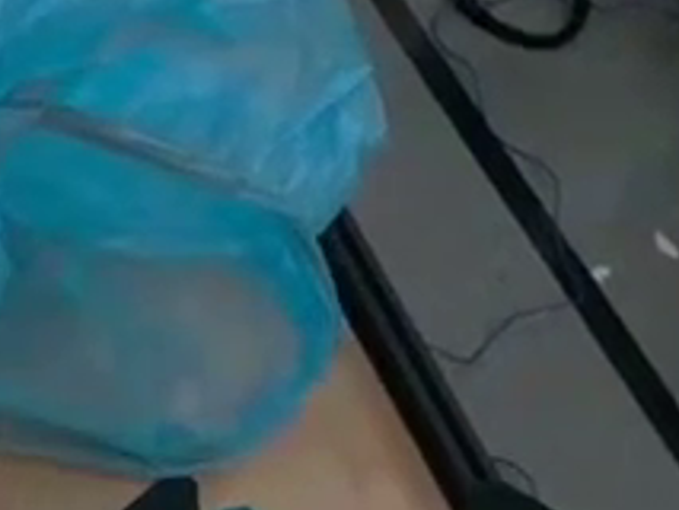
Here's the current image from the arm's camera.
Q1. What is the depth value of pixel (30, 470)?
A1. About 393mm.

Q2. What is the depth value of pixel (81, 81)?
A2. About 391mm.

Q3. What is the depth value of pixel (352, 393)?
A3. About 482mm.

